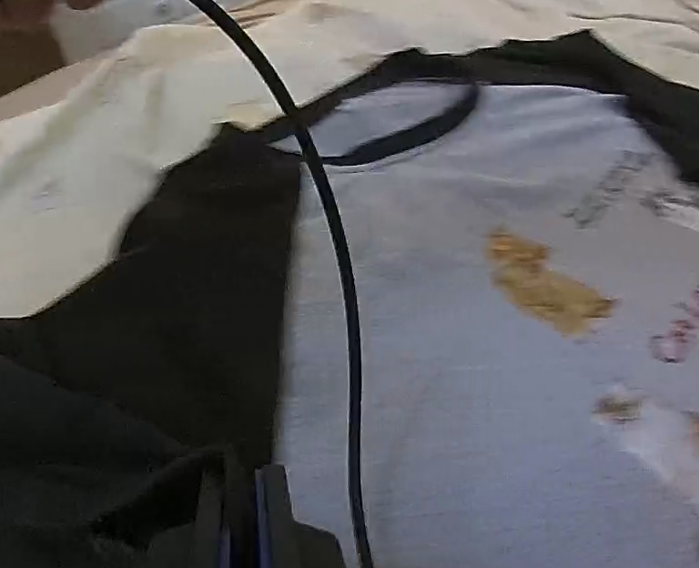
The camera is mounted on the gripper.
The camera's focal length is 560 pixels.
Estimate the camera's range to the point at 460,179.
About 31.4 cm.
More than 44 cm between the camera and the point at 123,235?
No.
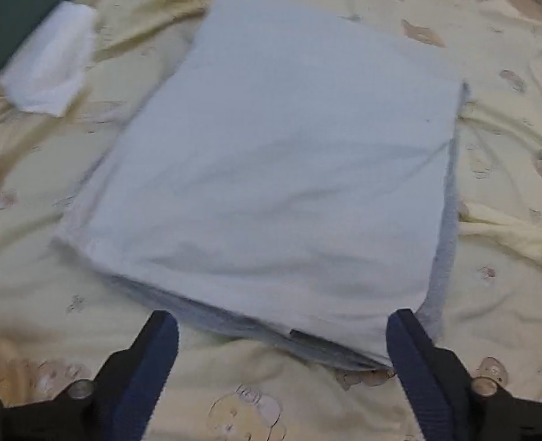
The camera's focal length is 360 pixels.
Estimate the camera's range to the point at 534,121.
About 42.2 cm.
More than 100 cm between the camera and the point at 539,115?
No.
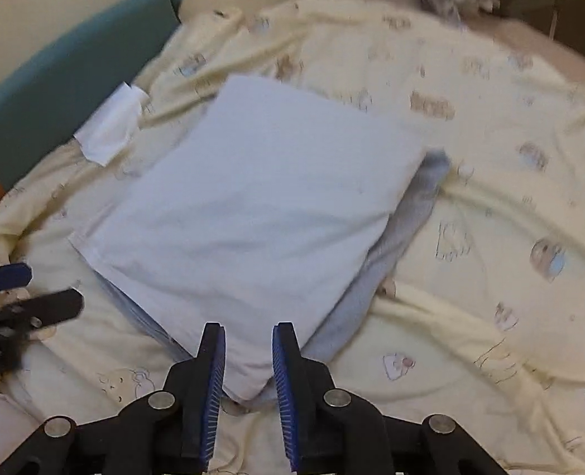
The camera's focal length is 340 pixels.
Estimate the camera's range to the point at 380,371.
About 31.1 cm.
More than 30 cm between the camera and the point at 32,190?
Yes.
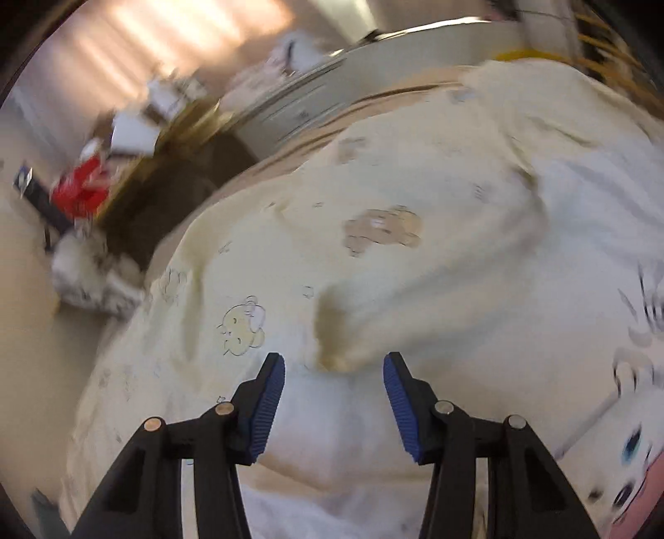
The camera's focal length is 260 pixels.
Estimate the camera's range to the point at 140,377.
About 24.4 cm.
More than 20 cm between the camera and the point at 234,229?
Yes.
